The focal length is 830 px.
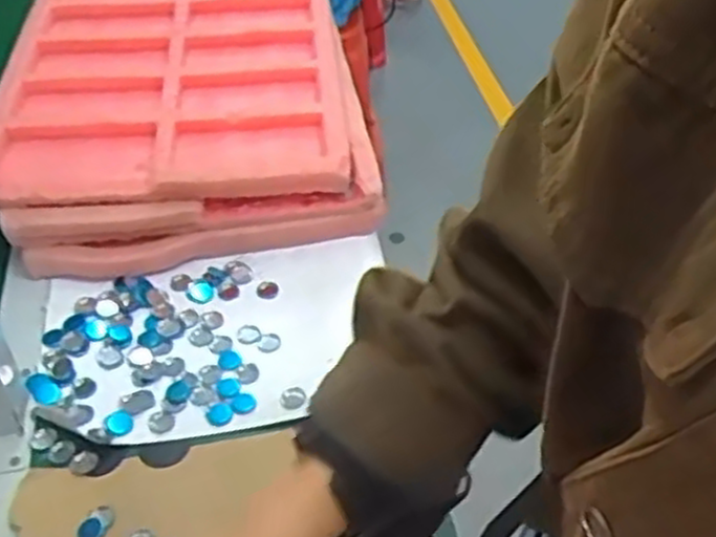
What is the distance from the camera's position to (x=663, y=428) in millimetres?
200

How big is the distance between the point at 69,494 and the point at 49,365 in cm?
13.0

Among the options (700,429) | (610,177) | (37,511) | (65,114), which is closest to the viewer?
(700,429)

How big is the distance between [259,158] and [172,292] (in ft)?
0.462

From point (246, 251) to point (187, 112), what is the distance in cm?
14.7

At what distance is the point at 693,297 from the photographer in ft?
0.640

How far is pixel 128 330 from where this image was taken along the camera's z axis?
2.298 feet

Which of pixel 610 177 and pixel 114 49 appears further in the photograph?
pixel 114 49

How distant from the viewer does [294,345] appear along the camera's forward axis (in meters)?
0.688

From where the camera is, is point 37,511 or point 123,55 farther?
point 123,55

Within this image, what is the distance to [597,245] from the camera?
226mm

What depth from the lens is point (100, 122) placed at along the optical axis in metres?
0.787

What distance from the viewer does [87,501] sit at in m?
0.582

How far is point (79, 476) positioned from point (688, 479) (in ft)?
1.638

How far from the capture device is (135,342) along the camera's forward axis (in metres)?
0.691

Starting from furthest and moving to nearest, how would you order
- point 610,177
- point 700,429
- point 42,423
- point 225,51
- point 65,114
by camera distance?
point 225,51
point 65,114
point 42,423
point 610,177
point 700,429

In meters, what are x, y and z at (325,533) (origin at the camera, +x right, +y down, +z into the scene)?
(-0.013, 0.109, 0.343)

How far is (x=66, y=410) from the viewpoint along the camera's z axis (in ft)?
2.100

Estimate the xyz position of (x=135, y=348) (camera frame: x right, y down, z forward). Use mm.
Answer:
(-183, 66, 687)

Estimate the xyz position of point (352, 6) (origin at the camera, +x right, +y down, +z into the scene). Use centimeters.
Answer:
(-1.0, -51.2, 161.4)

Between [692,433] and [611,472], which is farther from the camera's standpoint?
[611,472]

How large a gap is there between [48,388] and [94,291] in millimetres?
113

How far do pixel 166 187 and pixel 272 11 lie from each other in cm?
31.6
